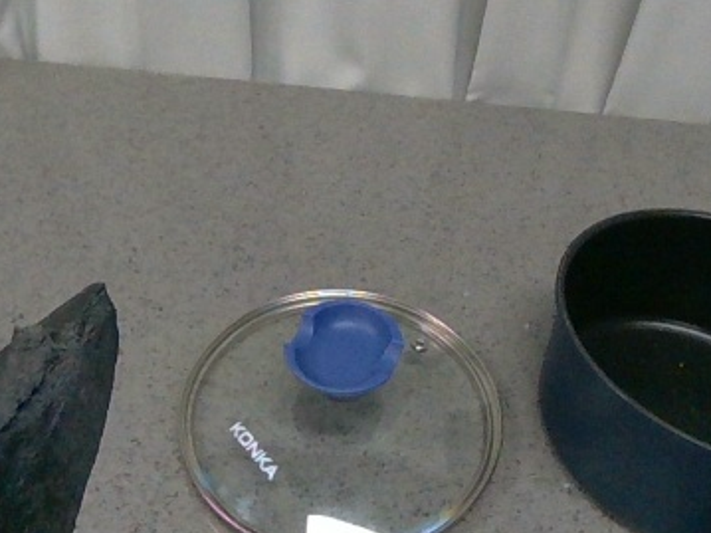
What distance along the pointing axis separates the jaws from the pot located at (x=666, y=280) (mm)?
Approximately 297 mm.

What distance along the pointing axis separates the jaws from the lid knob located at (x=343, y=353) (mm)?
Approximately 223 mm.

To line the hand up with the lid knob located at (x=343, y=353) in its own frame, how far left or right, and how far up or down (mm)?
22 mm to the left and 216 mm down.

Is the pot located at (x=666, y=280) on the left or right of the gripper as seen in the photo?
Right.

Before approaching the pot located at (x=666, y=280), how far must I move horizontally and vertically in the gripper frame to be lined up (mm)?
170 mm to the right and 228 mm down.

